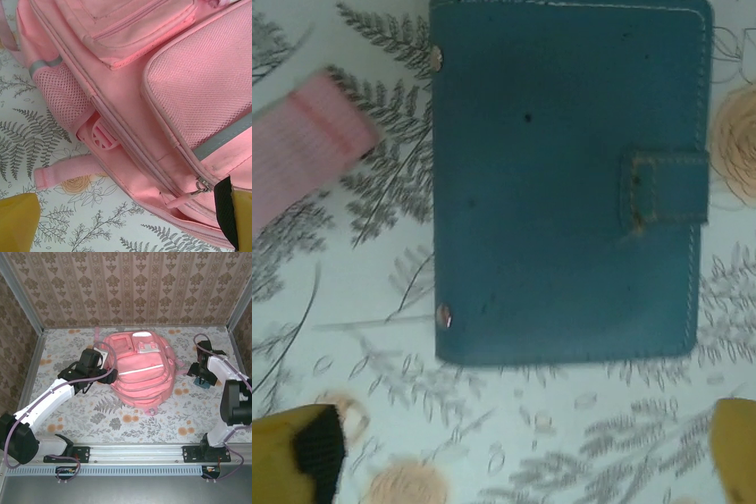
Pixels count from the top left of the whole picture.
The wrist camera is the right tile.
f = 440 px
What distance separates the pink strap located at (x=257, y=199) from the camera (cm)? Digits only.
13.8

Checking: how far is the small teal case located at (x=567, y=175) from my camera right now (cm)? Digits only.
12.2

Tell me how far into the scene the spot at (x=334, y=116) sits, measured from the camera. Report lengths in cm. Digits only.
13.5

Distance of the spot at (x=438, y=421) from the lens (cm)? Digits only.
15.6

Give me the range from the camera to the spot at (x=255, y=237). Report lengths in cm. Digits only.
14.4

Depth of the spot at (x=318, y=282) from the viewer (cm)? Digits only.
14.7

